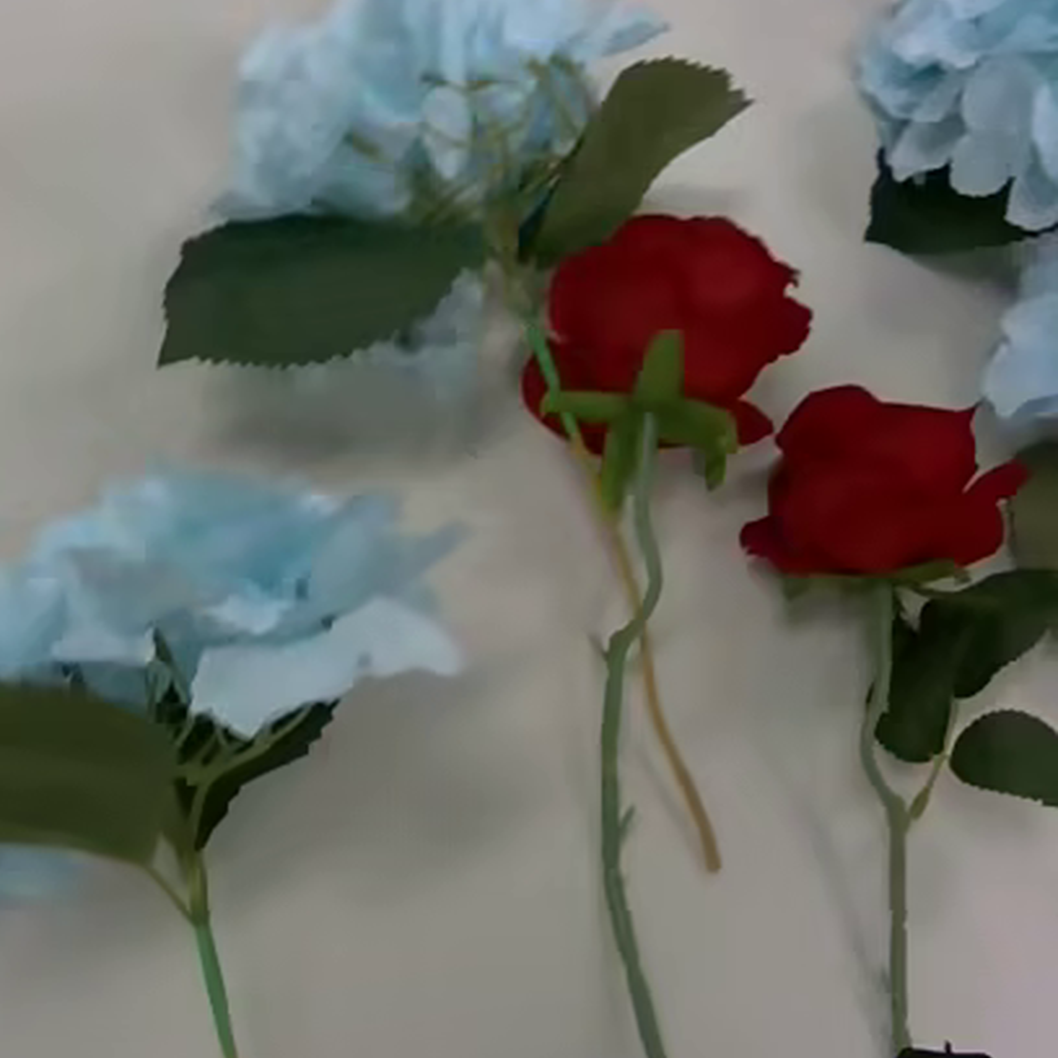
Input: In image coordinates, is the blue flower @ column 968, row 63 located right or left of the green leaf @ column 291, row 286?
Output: right
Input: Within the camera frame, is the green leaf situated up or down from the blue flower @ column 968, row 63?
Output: down
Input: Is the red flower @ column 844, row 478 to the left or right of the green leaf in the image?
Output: right
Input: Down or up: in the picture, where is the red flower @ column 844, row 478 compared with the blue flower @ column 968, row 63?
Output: down
